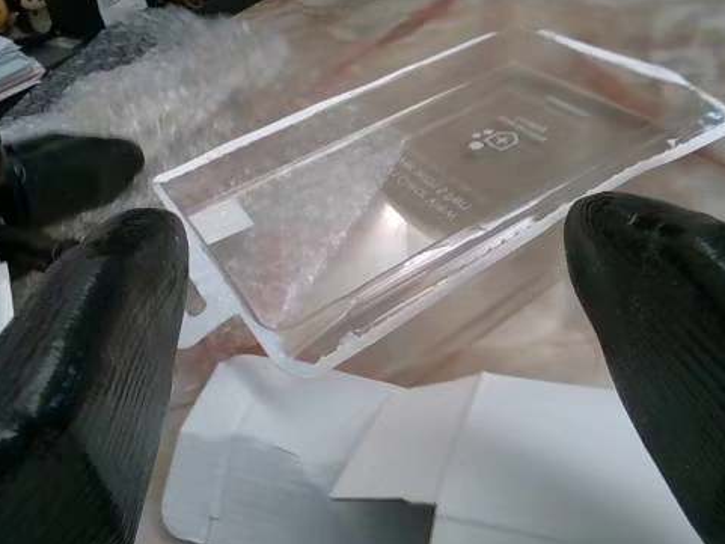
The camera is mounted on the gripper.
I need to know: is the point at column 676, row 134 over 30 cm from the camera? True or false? false
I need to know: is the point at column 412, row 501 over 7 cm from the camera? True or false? true
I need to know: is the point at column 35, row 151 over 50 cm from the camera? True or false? false
